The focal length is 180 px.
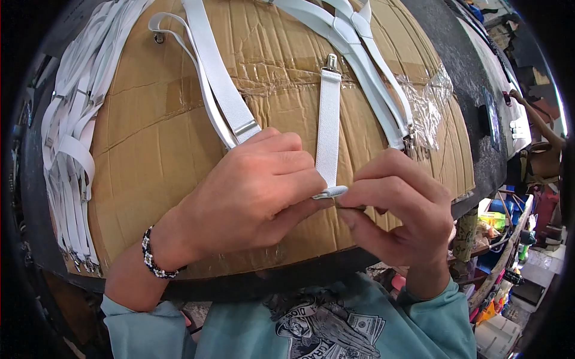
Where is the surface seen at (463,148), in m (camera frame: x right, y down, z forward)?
(0.321, -0.067, 0.227)

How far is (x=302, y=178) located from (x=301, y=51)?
0.18m

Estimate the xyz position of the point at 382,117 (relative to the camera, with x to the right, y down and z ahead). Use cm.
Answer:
(11.5, -8.5, 20.4)

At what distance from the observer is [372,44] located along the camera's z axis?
19.9cm

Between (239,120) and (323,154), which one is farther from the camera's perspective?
(323,154)

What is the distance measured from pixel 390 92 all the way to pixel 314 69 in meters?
0.11

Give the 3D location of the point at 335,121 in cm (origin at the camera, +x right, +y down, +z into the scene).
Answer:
(5.0, -7.1, 19.9)

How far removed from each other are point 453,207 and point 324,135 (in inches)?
11.25

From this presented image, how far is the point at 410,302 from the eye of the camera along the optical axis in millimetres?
210

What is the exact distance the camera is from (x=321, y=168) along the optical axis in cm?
19.9

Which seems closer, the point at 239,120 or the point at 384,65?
the point at 239,120

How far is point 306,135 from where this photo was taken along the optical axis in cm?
19.8

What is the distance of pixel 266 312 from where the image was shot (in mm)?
221

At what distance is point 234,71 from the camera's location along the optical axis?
188 mm

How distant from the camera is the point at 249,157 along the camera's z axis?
109 millimetres

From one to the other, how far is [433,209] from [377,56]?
0.23 metres

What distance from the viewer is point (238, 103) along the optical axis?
17.9 cm

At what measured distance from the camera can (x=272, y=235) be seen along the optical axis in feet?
0.45

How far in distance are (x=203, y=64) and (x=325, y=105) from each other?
6.14 inches

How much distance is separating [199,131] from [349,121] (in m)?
0.17
